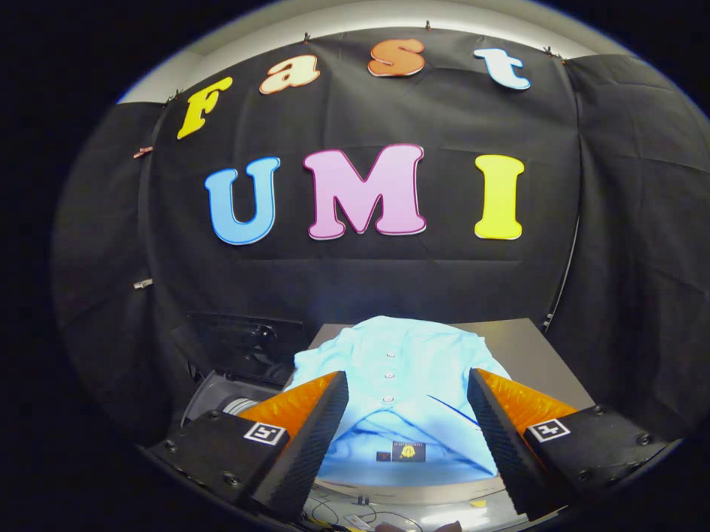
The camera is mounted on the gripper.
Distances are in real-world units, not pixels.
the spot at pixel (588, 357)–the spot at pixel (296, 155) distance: 127.0 cm.
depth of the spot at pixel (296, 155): 69.3 cm.
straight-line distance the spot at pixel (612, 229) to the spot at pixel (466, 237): 49.4 cm.
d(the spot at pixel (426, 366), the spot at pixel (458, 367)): 3.7 cm.
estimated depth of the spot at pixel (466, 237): 67.9 cm.
